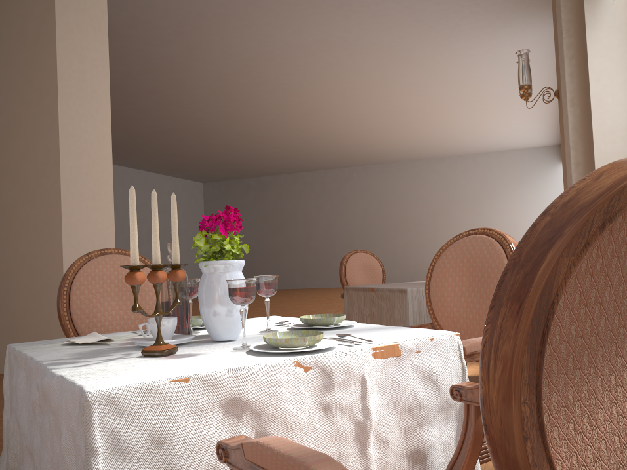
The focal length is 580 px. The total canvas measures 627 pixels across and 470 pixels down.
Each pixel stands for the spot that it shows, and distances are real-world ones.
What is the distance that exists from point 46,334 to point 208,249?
436 centimetres

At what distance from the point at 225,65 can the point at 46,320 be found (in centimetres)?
544

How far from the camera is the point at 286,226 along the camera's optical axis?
66.4 feet

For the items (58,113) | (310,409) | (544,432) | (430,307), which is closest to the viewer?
(544,432)

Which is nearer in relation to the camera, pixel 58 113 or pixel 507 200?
pixel 58 113

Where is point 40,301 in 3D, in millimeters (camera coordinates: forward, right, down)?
(5031, -2351, 571)

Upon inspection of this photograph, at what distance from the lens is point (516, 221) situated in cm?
1748

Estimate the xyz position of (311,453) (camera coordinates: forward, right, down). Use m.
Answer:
(0.66, 0.00, 0.25)

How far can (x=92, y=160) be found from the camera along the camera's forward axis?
17.6 ft

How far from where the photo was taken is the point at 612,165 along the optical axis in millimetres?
531

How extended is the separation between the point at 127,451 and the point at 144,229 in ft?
59.3

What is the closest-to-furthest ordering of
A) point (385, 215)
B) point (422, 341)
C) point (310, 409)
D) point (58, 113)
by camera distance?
point (310, 409) → point (422, 341) → point (58, 113) → point (385, 215)

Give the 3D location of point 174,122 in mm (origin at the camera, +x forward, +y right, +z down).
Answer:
(12491, -2964, -2410)

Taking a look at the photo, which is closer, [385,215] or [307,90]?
[307,90]

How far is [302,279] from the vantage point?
20.0m

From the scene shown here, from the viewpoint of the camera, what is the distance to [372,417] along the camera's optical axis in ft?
3.53

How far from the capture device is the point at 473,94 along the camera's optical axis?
11.4 meters

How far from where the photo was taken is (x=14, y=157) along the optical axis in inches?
204

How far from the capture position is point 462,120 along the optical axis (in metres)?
13.5

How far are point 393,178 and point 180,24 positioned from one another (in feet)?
39.9

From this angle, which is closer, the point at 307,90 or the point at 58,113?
the point at 58,113

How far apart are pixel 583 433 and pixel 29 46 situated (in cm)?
567

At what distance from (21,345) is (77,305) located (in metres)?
0.59
